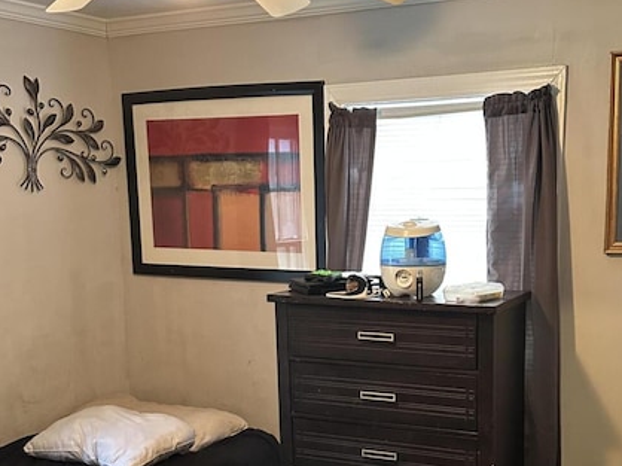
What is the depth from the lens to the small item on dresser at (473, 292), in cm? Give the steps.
Opposite edges: (443, 296), (504, 290)
Physical size across the line of sight ≈ 21.5 cm
Size in pixels = sqrt((504 - 443)^2 + (296 - 290)^2) = 61 px
Focal length ≈ 880 px
Depth = focal length * physical size / size in pixels = 880 * 21.5 / 61 = 310.2 cm
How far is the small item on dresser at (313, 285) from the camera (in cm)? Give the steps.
Opposite edges: (289, 283), (345, 284)
Physical size across the line of sight ≈ 20.9 cm
Size in pixels = sqrt((345 - 289)^2 + (284 - 283)^2) = 56 px
Depth = focal length * physical size / size in pixels = 880 * 20.9 / 56 = 328.4 cm
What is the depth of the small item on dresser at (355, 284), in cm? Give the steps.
Opposite edges: (326, 292), (384, 292)
Physical size across the line of sight ≈ 21.6 cm
Size in pixels = 384 - 326 = 58 px
Depth = focal length * physical size / size in pixels = 880 * 21.6 / 58 = 327.7 cm
